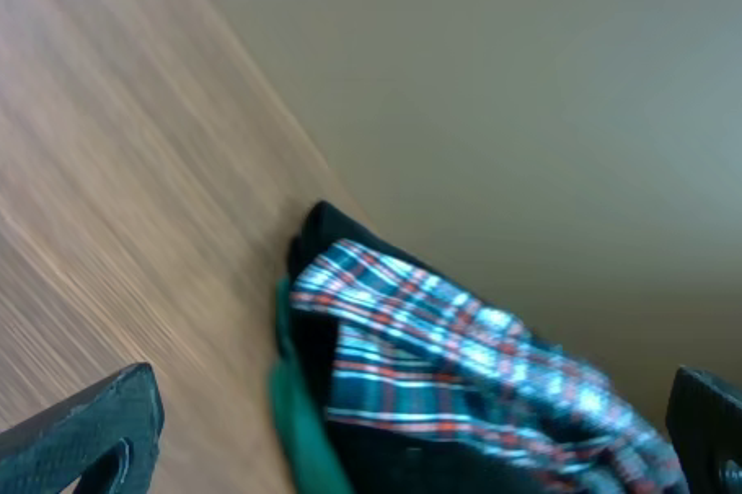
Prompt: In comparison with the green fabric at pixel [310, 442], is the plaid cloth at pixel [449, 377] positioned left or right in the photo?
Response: right

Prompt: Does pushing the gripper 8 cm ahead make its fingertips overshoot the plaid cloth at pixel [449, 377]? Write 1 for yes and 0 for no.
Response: 0

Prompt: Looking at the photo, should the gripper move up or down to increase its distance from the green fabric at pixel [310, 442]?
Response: up

